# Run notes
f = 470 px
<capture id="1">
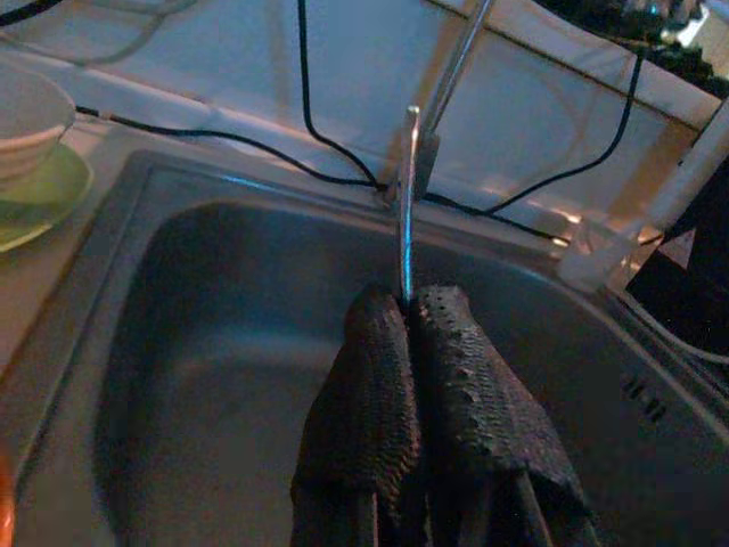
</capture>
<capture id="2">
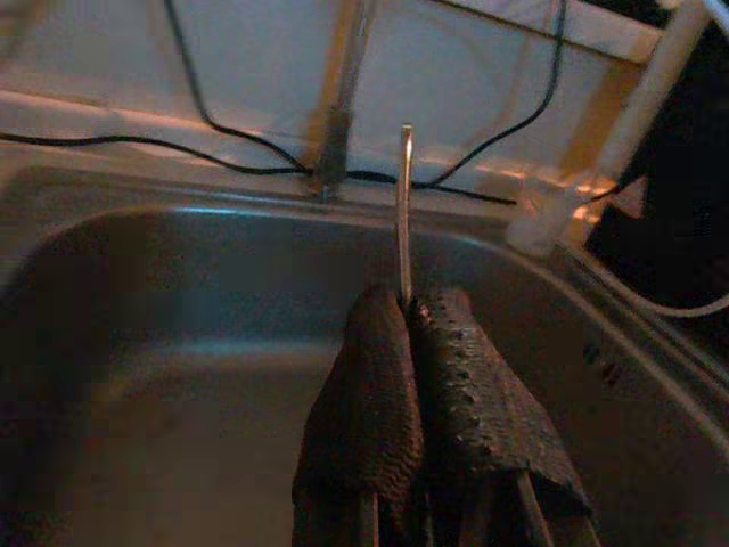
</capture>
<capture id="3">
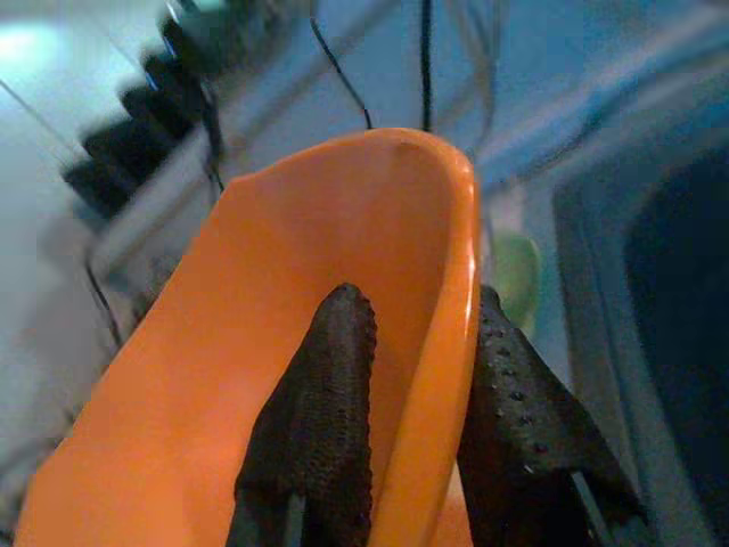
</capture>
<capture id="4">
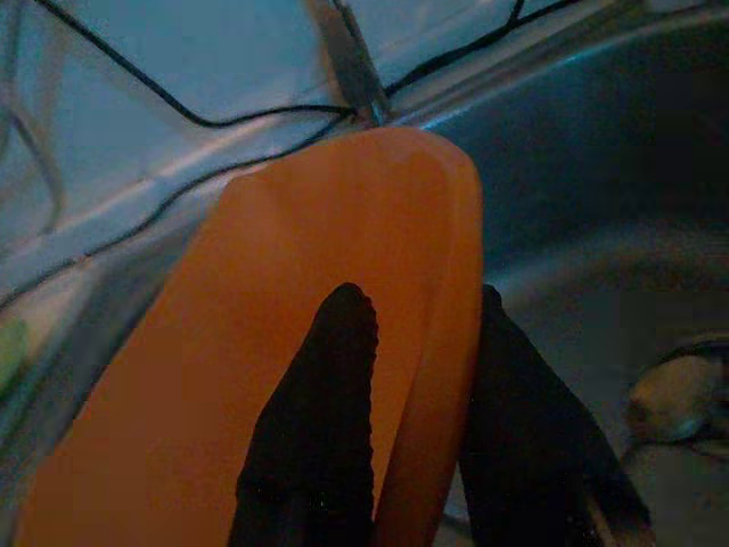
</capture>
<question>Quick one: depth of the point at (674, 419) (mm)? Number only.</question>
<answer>289</answer>
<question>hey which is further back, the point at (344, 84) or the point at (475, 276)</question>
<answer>point at (344, 84)</answer>
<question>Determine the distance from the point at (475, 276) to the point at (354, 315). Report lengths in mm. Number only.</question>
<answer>24</answer>
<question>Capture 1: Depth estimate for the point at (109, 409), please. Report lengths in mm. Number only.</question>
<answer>205</answer>
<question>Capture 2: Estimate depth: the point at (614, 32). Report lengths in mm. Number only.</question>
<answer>493</answer>
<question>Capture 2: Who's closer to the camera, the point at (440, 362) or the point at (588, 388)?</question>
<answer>point at (440, 362)</answer>
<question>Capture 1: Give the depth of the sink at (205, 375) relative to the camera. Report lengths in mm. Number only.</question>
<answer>428</answer>
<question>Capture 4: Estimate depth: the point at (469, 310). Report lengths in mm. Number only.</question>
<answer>73</answer>
